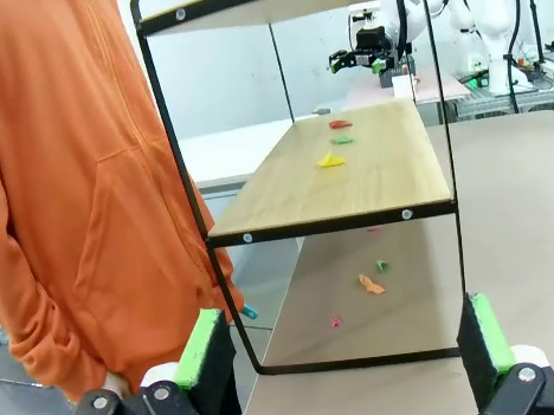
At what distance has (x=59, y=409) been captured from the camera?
1478 mm

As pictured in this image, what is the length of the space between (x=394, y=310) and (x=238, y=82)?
286.2 cm

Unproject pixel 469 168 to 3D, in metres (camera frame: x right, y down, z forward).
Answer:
(0.352, -0.069, 0.729)

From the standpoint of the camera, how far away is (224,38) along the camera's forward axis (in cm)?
292.4

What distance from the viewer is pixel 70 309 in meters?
0.498

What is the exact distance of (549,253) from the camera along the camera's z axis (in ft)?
1.448

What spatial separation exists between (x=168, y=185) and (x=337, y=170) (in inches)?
11.49

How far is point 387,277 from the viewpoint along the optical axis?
510 millimetres

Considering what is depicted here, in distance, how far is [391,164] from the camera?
15.37 inches

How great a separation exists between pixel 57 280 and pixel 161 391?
465mm

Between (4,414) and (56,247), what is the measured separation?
5.280 ft

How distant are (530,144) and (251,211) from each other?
672 mm

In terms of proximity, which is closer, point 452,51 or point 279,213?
point 279,213

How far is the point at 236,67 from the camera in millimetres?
3055

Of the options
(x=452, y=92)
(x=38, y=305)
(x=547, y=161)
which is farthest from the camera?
(x=452, y=92)

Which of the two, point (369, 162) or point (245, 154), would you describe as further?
point (245, 154)

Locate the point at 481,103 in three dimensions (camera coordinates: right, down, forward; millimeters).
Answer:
(948, -481, 1797)

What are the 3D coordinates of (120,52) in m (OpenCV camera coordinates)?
(-0.237, -0.226, 0.580)

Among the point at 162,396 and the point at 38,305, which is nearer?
the point at 162,396

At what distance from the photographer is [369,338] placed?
41.8 centimetres

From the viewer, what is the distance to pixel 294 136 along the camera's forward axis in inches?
23.27

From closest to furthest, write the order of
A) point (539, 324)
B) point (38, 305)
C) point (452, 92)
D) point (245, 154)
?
point (539, 324) → point (38, 305) → point (245, 154) → point (452, 92)

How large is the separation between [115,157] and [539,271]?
0.533 meters
